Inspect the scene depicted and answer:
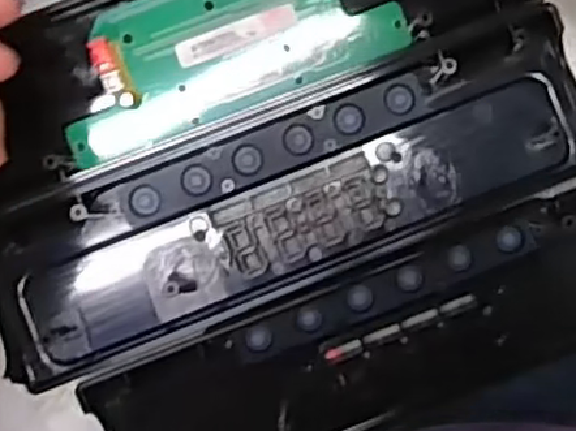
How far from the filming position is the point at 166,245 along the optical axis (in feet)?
1.156

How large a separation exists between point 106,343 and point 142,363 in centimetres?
1.9

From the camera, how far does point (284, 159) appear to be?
0.350 m

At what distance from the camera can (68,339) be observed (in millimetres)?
354

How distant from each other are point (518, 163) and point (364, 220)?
6.7 centimetres

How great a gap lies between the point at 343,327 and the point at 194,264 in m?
0.065

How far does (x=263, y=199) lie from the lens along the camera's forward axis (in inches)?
13.77

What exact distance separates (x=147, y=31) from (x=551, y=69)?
0.162m

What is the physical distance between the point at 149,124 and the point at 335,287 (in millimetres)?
98

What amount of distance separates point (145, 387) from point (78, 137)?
0.101 metres

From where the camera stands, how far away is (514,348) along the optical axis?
1.179ft

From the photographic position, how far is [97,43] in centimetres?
34.0

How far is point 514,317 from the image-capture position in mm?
356

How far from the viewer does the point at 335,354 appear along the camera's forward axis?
0.355 metres

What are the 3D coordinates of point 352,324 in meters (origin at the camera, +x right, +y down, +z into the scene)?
(0.026, 0.044, 0.352)

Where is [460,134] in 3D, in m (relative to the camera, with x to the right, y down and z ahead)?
(0.070, -0.033, 0.346)

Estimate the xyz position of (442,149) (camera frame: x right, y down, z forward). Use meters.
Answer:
(0.063, -0.027, 0.346)

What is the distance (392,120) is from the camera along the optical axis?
348mm
